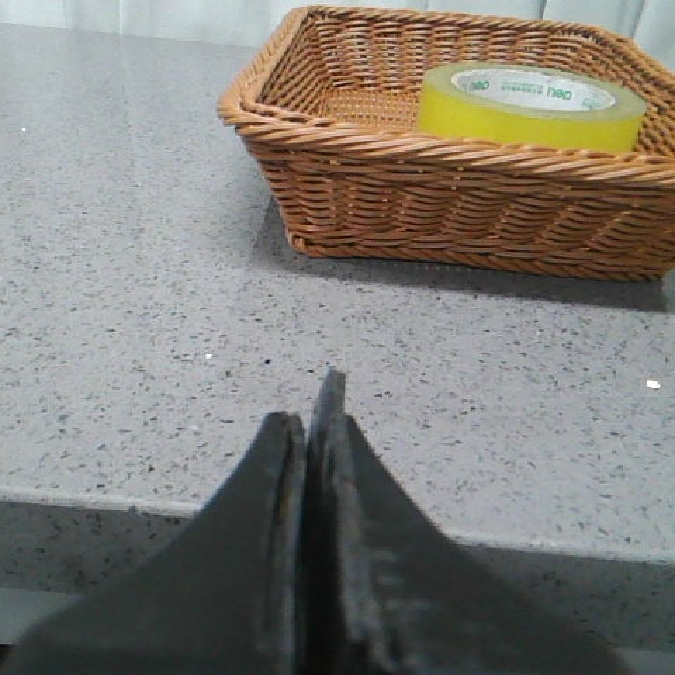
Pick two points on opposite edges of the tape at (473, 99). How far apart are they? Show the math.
Actual span ≈ 10.3 cm
Edge pixels: (422, 96), (642, 116)
Apparent span = √((642 - 422)² + (116 - 96)²) = 221 px
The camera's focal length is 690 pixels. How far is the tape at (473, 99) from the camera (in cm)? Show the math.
Distance from the camera = focal length × actual span / apparent span = 690 × 10.3 / 221 = 32.2 cm
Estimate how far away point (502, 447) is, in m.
0.21
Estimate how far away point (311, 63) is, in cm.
50.2
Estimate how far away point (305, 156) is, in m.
0.27
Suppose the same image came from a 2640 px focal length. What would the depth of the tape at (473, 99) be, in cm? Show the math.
Distance from the camera = focal length × actual span / apparent span = 2640 × 10.3 / 221 = 123.0 cm
